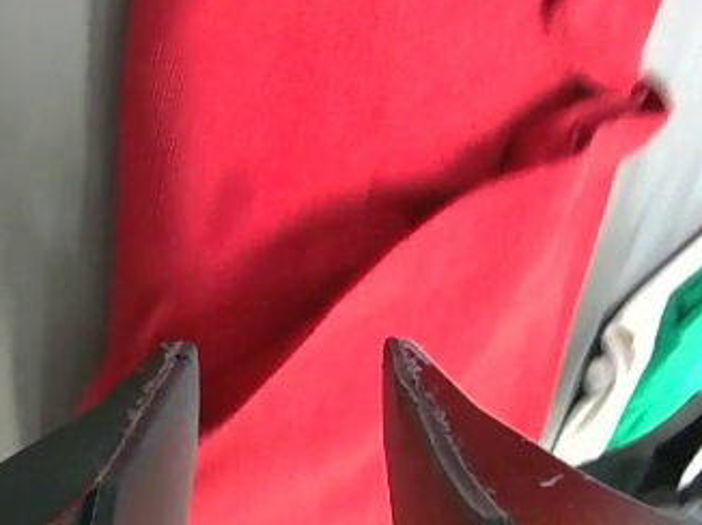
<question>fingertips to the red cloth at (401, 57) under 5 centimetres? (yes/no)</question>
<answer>no</answer>
